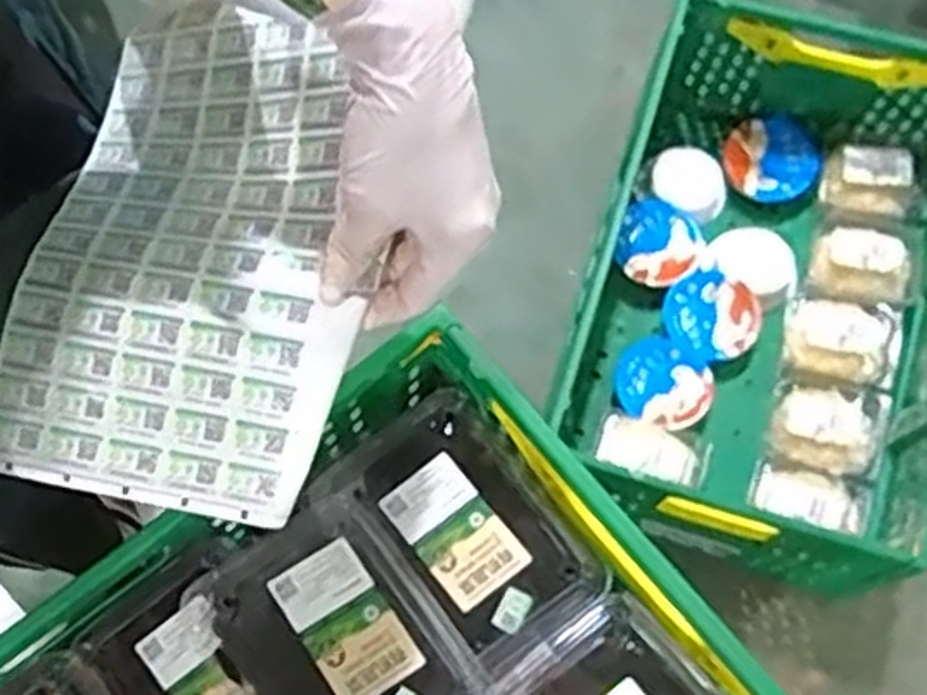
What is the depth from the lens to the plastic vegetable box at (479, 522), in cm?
68.1
